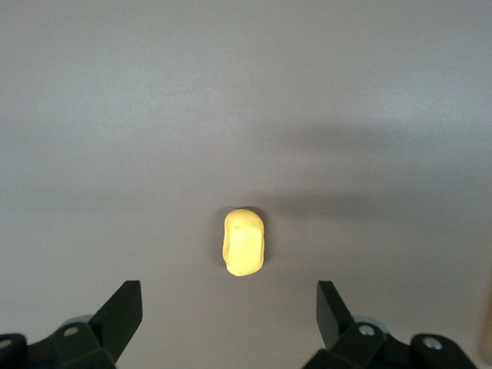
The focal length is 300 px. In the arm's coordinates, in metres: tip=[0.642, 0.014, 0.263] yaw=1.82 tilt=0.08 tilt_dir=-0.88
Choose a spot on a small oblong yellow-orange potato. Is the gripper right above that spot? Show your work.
Small oblong yellow-orange potato: pixel (243, 249)
Where the gripper would land: (252, 214)
Gap right in the picture ≈ -0.011 m
Gap up in the picture ≈ -0.040 m
Picture right, in the arm's axes = (cos(yaw), sin(yaw)) = (cos(1.82), sin(1.82)) = (-0.247, 0.969)
Picture up, in the arm's axes = (-sin(yaw), cos(yaw)) = (-0.969, -0.247)
Move = gap right · picture right + gap up · picture up = -0.011 · (-0.247, 0.969) + (-0.040) · (-0.969, -0.247) = (0.041, -0.001) m
Target = tip + move = (0.642, 0.014) + (0.041, -0.001) = (0.683, 0.013) m
Distance to move = √(0.041² + (-0.001)²) = 0.041 m
Lined up (within 0.02 m)? 0.041 ≥ 0.02, so no
